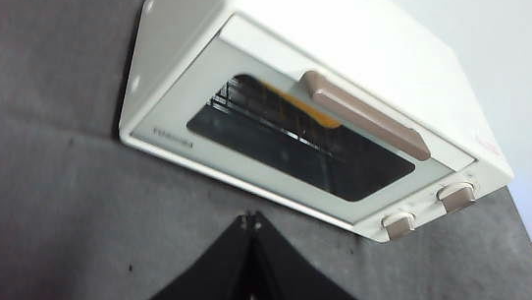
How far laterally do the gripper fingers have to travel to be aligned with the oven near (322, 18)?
Right 5.7 cm.

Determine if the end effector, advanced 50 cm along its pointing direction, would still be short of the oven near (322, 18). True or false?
False.

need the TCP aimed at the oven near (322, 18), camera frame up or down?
Up.

